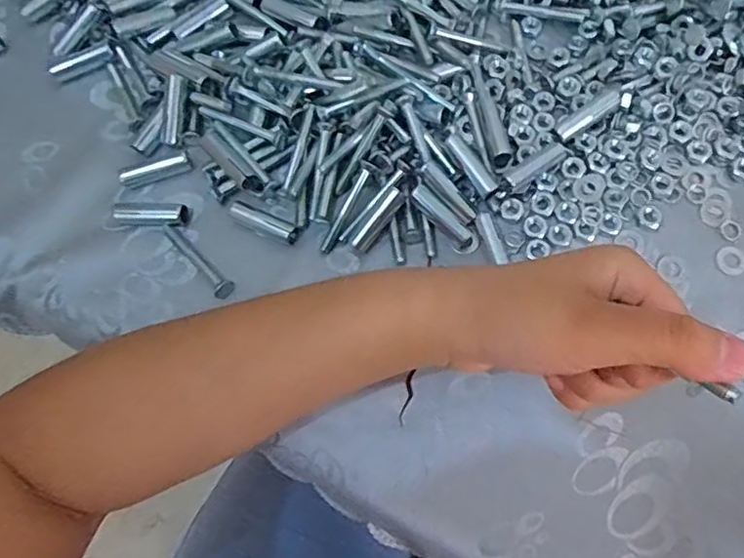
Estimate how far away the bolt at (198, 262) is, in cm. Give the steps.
Edge pixels: (162, 228), (230, 295)
Actual size ≈ 5.3 cm
Size in pixels = sqrt((230 - 162)^2 + (295 - 228)^2) = 95 px
Focal length ≈ 590 px
Depth = focal length * actual size / size in pixels = 590 * 5.3 / 95 = 32.9 cm
